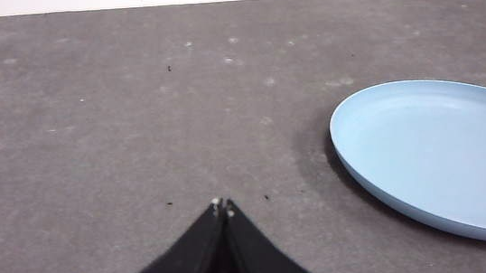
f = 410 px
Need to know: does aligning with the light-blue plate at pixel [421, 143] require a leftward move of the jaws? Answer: No.
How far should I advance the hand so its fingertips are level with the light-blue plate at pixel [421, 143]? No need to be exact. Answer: Roughly 21 centimetres.
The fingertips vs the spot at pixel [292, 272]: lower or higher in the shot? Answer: Higher.
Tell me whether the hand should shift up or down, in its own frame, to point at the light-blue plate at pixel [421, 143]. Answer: Down.
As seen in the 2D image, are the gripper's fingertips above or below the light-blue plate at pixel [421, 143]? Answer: Below.
